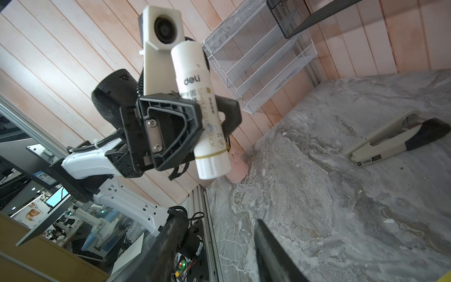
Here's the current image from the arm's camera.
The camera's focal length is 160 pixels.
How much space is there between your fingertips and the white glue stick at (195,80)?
I estimate 0.088 m.
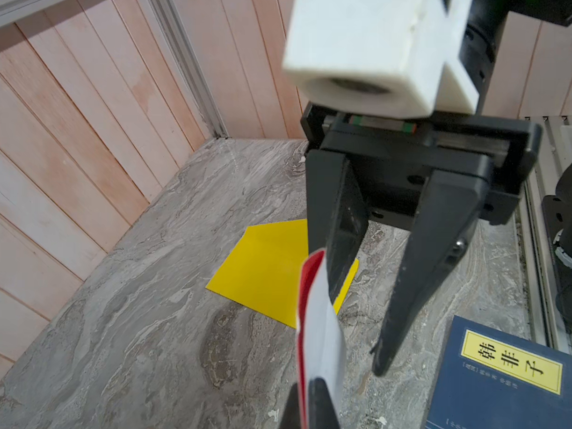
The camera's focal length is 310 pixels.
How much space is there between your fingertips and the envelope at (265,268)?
I estimate 0.426 m.
